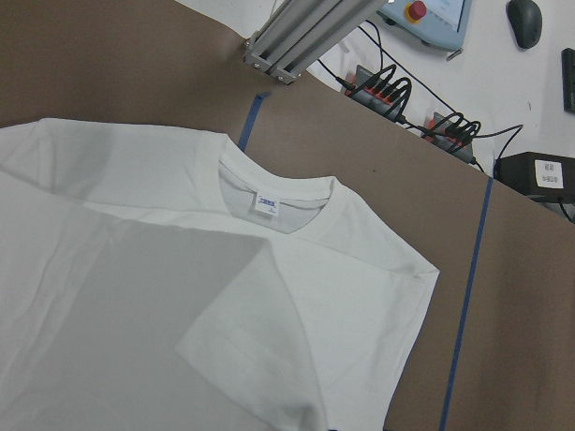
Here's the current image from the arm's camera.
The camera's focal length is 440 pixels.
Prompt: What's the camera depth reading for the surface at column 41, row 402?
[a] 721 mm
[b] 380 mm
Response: b

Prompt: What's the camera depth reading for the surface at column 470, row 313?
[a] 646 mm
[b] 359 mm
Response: a

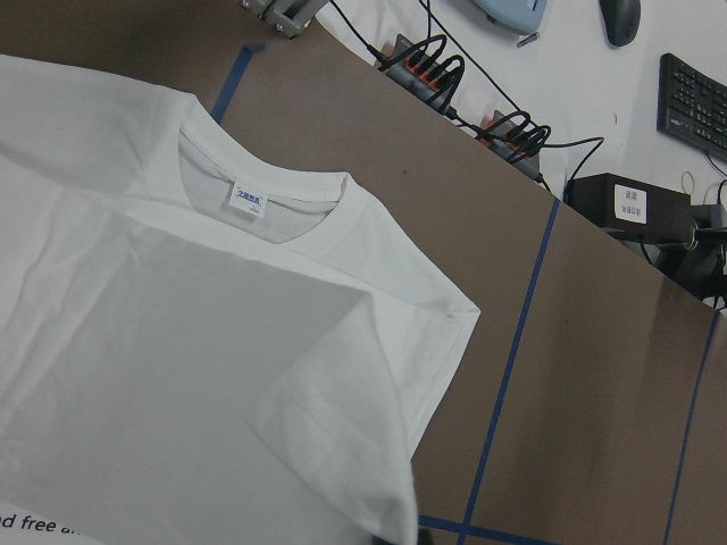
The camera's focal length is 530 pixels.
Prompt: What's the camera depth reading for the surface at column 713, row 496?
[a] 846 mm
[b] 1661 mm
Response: a

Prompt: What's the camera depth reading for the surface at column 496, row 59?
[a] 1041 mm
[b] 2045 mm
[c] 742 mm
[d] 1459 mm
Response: c

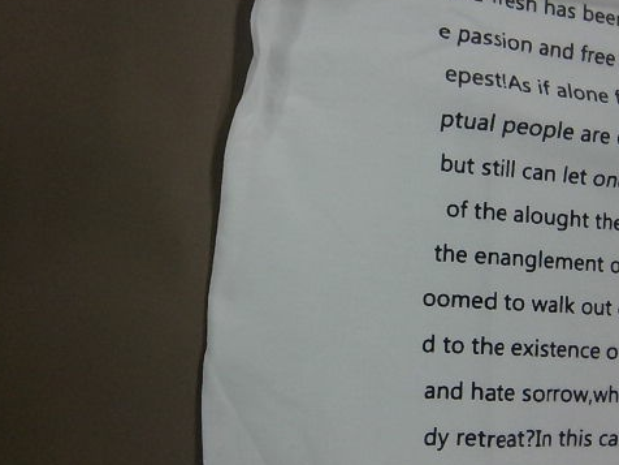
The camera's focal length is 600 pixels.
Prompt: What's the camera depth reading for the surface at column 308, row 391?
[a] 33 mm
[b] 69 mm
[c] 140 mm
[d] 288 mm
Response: d

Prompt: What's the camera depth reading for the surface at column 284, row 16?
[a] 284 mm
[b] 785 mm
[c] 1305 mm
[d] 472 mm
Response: a

